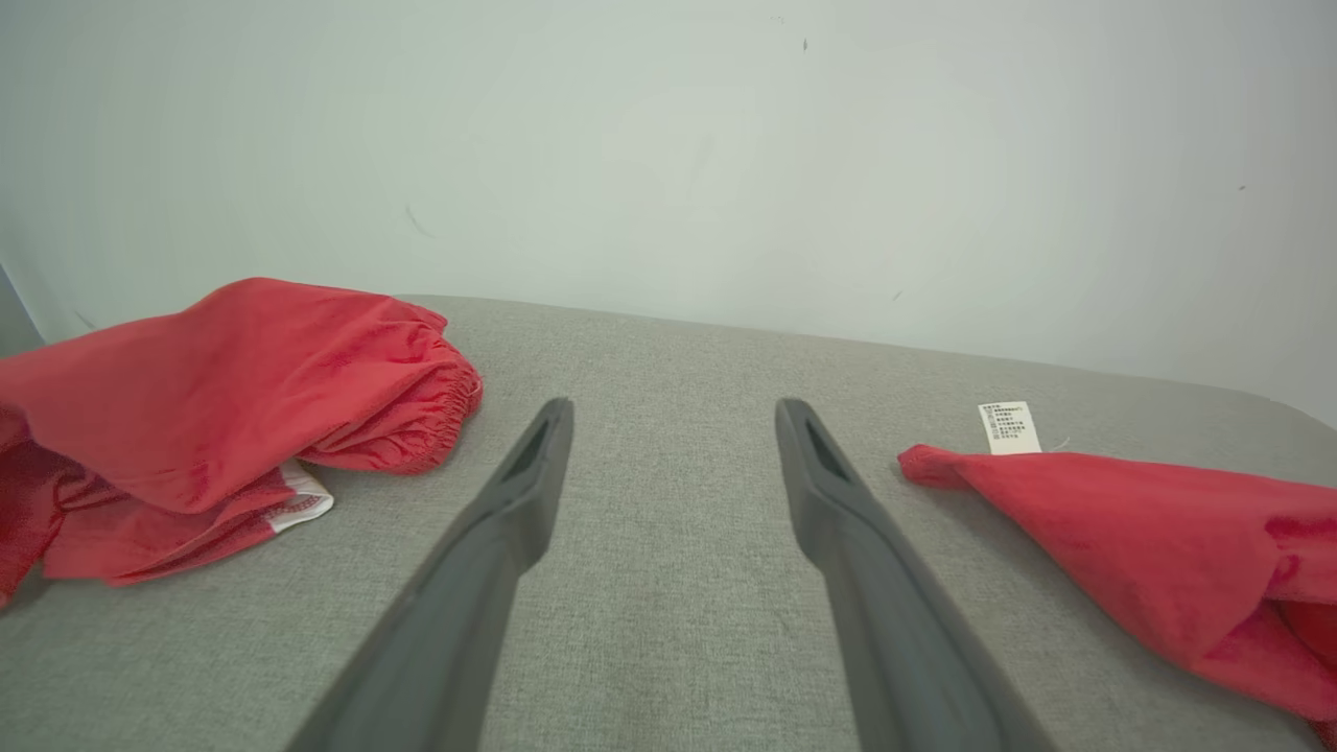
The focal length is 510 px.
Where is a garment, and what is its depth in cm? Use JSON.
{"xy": [160, 410], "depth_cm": 19.9}
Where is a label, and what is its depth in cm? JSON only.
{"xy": [1009, 426], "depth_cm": 26.5}
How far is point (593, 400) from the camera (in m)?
0.319
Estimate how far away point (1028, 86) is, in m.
0.491
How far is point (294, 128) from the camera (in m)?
0.500
